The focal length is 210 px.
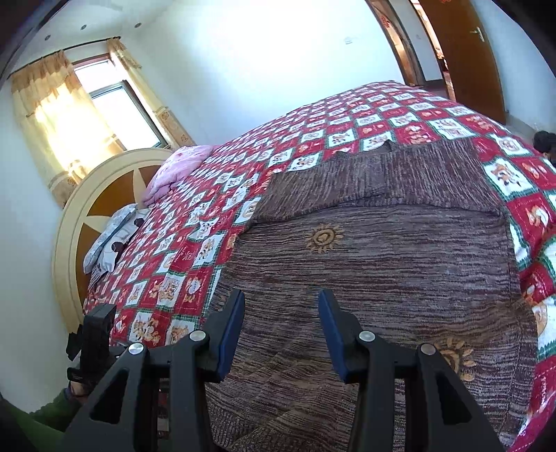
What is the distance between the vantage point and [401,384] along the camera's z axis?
0.107 m

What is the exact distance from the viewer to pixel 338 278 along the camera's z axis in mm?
227

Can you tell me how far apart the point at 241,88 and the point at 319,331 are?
240.1cm

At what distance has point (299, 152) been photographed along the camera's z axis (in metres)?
0.562

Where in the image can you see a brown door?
(466,59)

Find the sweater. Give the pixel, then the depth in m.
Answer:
(382, 264), 0.210 m

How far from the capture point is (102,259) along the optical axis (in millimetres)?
795

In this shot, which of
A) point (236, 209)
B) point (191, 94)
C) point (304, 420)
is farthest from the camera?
point (191, 94)

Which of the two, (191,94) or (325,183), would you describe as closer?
(325,183)

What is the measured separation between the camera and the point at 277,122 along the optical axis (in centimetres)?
120.8

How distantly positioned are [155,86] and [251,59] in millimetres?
1056

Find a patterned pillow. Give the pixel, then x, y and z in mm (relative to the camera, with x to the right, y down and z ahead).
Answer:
(111,240), at (-895, 1, 873)

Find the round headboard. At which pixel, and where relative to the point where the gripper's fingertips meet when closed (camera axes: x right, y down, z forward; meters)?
(97,209), offset (-1.259, -0.250, 0.929)

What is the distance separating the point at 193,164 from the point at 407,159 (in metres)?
1.417

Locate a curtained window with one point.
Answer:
(104, 104)

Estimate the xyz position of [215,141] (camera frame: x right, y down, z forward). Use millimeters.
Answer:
(-759, -1149, 2234)

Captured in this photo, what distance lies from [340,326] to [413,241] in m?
0.178

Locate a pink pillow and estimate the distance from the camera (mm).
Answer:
(177, 170), 1301 mm

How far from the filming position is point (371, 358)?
0.061 meters

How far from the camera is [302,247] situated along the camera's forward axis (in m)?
0.285

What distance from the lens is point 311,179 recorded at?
399 mm

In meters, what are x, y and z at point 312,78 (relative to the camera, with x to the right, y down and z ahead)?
(0.318, -1.650, 1.708)

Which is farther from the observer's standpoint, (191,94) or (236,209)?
(191,94)
